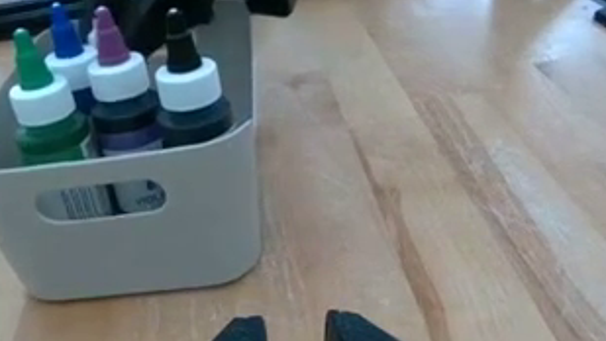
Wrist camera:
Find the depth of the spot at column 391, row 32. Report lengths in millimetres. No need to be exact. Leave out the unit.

564

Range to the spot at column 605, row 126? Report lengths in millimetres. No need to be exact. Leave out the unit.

398

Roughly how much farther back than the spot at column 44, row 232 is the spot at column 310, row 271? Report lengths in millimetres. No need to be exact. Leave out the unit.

41

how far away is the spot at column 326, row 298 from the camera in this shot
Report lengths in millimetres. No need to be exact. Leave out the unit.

293

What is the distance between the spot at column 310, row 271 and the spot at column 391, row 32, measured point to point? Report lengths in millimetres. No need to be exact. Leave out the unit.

311

